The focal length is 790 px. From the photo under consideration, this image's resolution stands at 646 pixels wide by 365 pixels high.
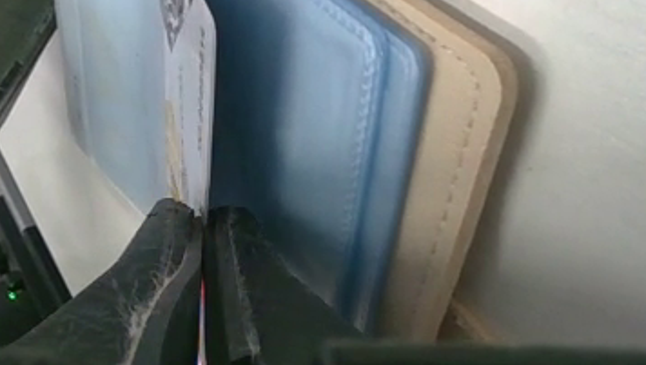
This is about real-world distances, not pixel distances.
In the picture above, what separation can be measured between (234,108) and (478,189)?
0.188ft

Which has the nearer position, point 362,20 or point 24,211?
point 362,20

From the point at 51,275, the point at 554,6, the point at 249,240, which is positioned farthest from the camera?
the point at 51,275

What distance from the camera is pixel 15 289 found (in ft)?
1.473

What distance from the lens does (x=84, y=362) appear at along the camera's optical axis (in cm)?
7.4

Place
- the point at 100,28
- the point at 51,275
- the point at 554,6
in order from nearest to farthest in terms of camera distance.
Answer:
the point at 554,6 → the point at 100,28 → the point at 51,275

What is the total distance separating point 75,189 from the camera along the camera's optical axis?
0.321m

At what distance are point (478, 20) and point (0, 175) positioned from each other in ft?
1.474

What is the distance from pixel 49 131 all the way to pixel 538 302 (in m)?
0.276

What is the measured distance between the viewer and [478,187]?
0.107 metres

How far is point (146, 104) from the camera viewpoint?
18.0cm

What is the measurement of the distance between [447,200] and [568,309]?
21mm

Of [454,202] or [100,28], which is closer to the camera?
[454,202]

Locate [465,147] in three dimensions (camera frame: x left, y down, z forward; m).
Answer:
(-0.018, -0.005, 0.107)

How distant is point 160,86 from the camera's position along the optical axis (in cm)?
17.0

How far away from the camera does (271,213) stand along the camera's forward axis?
5.75 inches

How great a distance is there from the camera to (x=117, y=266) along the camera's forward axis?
0.343 ft

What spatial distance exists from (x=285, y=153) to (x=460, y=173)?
37mm

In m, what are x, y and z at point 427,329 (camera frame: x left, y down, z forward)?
(-0.015, 0.022, 0.124)

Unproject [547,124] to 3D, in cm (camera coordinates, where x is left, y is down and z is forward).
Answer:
(-2.6, -0.7, 9.7)

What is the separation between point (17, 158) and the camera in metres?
0.432

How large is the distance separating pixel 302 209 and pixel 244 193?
21 millimetres

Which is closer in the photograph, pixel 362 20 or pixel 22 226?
pixel 362 20
